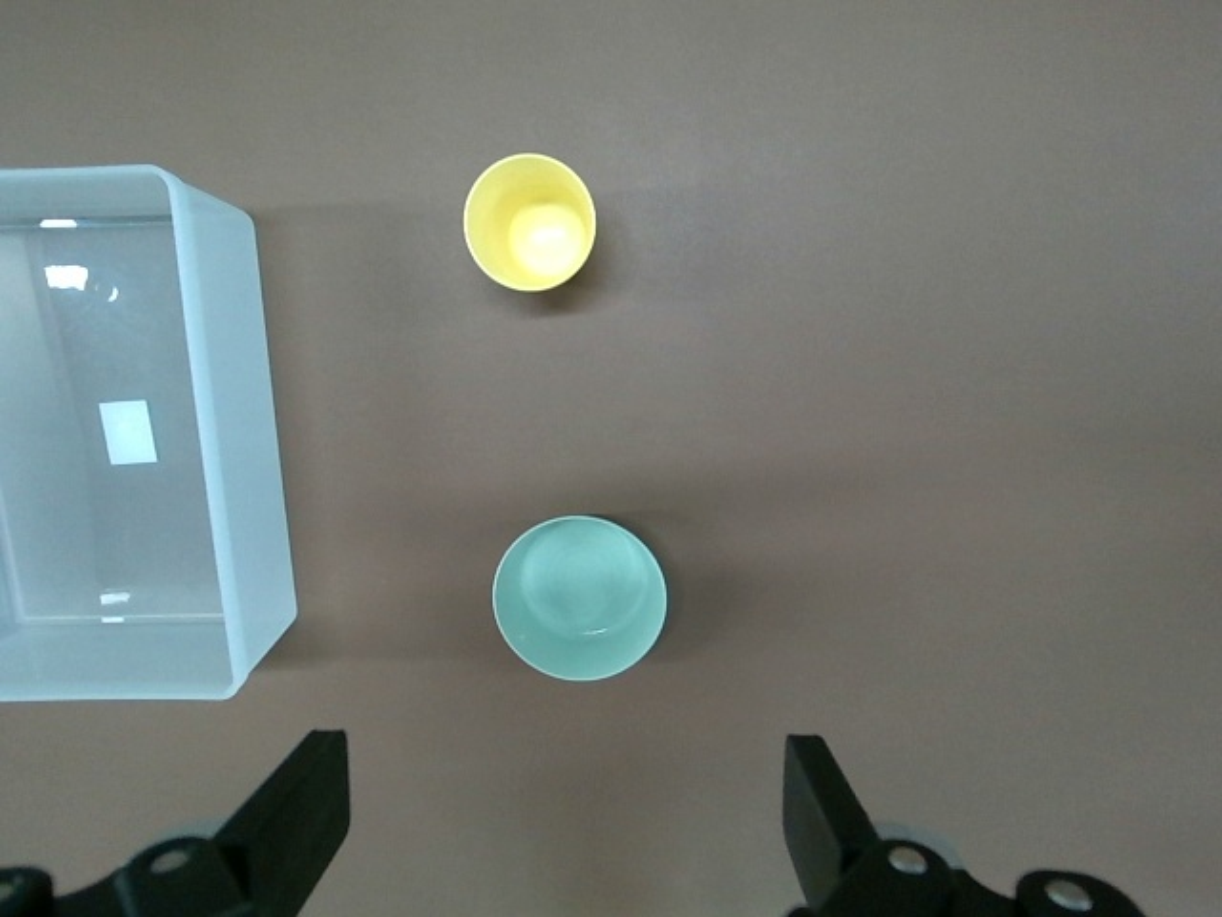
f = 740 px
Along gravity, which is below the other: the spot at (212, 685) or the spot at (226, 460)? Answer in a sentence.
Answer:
Of the spot at (212, 685) and the spot at (226, 460), the spot at (226, 460) is lower.
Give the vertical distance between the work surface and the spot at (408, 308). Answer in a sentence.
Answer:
Measured up from the work surface, the spot at (408, 308) is at 0.0 cm.
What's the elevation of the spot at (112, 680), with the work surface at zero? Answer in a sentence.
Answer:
Measured up from the work surface, the spot at (112, 680) is at 9.7 cm.
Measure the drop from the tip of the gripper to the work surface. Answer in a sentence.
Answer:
To bring its tips level with the work surface, the hand must descend 38.0 cm.
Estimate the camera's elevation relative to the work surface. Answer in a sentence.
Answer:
The lens's height over the work surface is 52.7 cm.
